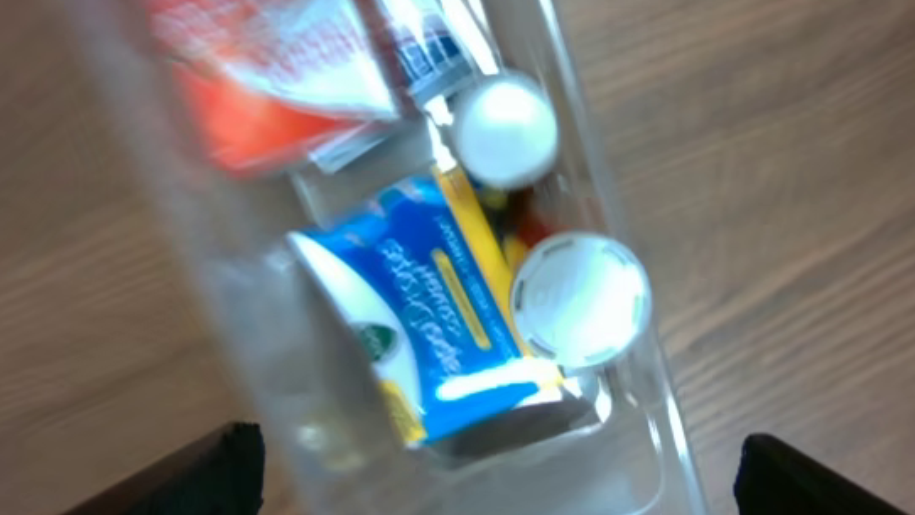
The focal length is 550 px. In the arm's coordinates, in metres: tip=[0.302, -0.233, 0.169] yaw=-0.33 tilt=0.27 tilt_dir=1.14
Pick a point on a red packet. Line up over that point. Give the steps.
Red packet: at (260, 56)
Where the gripper would land: (488, 279)
Offset right in the picture ≈ -0.075 m
Offset up in the picture ≈ 0.082 m
Picture right, in the arm's axes = (cos(yaw), sin(yaw)) = (cos(-0.33), sin(-0.33)) = (0.946, -0.324)
Picture up, in the arm's axes = (-sin(yaw), cos(yaw)) = (0.324, 0.946)
Move = offset right × picture right + offset up × picture up = -0.075 × (0.946, -0.324) + 0.082 × (0.324, 0.946) = (-0.044, 0.102) m
New position = tip + move = (0.302, -0.233) + (-0.044, 0.102) = (0.258, -0.131) m
Length of the move = √((-0.044)² + 0.102²) = 0.111 m
Lined up already (within 0.02 m)? 0.111 ≥ 0.02, so no
